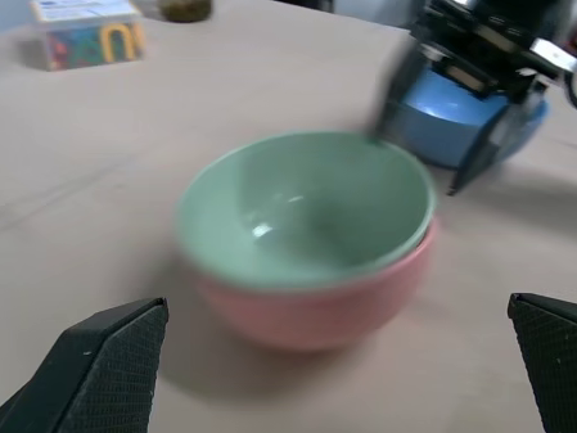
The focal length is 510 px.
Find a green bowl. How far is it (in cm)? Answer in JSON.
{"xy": [302, 210], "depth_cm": 32.1}
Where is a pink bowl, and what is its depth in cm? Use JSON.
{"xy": [323, 319], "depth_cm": 22.8}
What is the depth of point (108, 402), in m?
0.072
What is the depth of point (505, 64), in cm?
27.4
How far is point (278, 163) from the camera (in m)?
0.309
